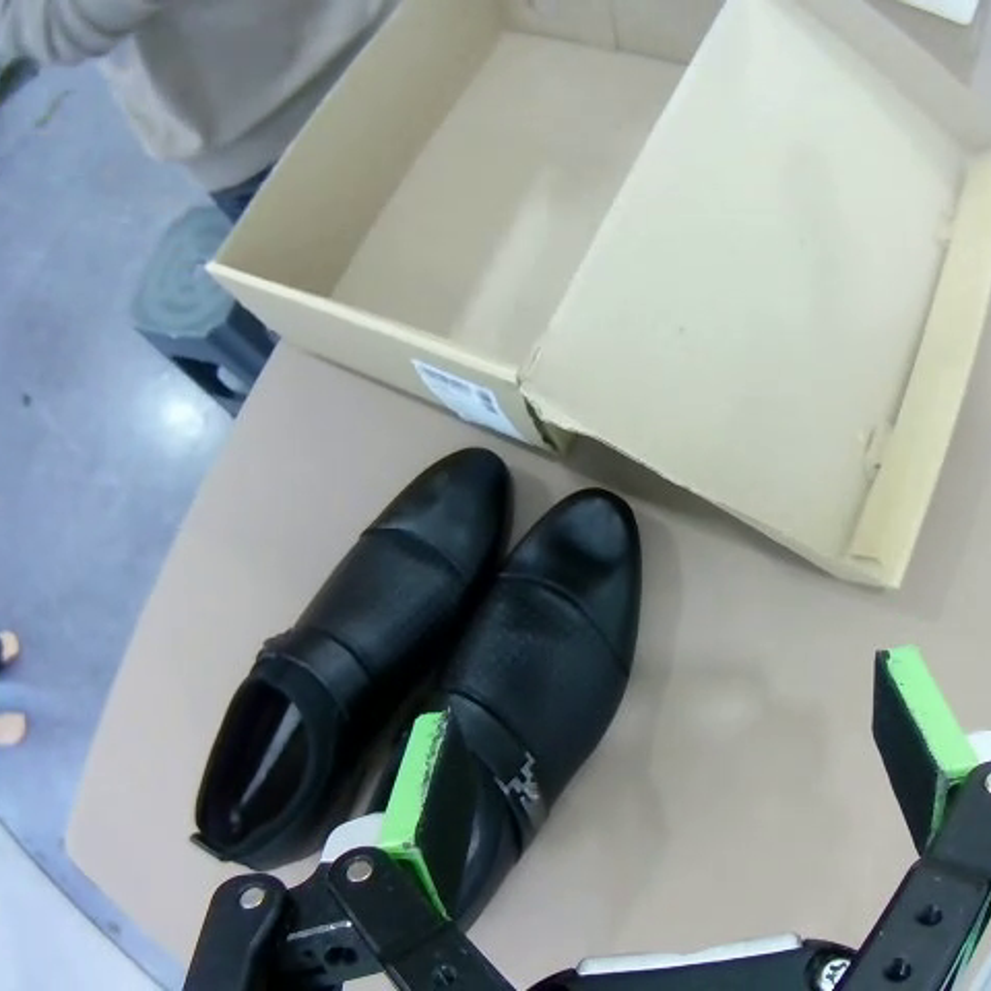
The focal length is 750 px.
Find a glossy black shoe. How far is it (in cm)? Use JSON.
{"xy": [333, 680], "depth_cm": 35.1}
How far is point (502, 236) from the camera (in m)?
0.492
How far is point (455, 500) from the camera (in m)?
0.420
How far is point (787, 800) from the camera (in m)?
0.385
